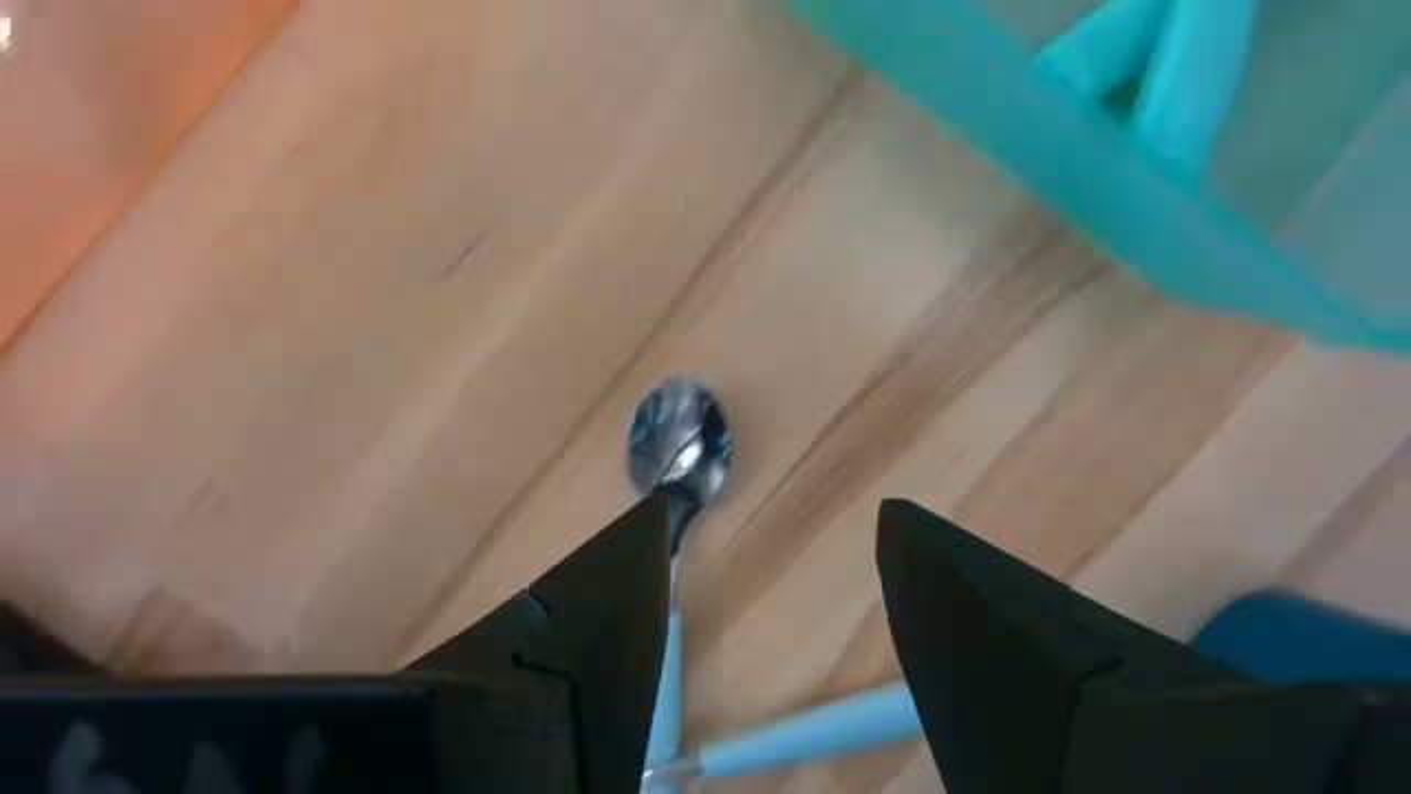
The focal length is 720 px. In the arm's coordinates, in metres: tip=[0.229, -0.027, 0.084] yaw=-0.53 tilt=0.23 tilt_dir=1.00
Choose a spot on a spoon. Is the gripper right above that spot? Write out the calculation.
Spoon: at (677, 437)
Going straight down, the gripper lands at: (745, 432)
Offset right in the image ≈ -0.018 m
Offset up in the image ≈ 0.000 m
Image right, in the arm's axes = (cos(yaw), sin(yaw)) = (cos(-0.53), sin(-0.53)) = (0.863, -0.506)
Image up, in the arm's axes = (-sin(yaw), cos(yaw)) = (0.506, 0.863)
Move = offset right * image right + offset up * image up = -0.018 * (0.863, -0.506) + 0.000 * (0.506, 0.863) = (-0.016, 0.009) m
Target = tip + move = (0.229, -0.027) + (-0.016, 0.009) = (0.213, -0.018) m
Length of the move = sqrt((-0.016)^2 + 0.009^2) = 0.018 m
Lined up (within 0.02 m)? 0.018 < 0.02, so yes
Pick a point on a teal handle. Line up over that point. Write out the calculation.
Teal handle: at (865, 720)
Going straight down, the gripper lands at: (745, 432)
Offset right in the image ≈ 0.035 m
Offset up in the image ≈ -0.084 m
Image right, in the arm's axes = (cos(yaw), sin(yaw)) = (cos(-0.53), sin(-0.53)) = (0.863, -0.506)
Image up, in the arm's axes = (-sin(yaw), cos(yaw)) = (0.506, 0.863)
Move = offset right * image right + offset up * image up = 0.035 * (0.863, -0.506) + (-0.084) * (0.506, 0.863) = (-0.012, -0.090) m
Target = tip + move = (0.229, -0.027) + (-0.012, -0.090) = (0.217, -0.117) m
Length of the move = sqrt((-0.012)^2 + (-0.090)^2) = 0.091 m
Already lined up (within 0.02 m)? 0.091 >= 0.02, so no
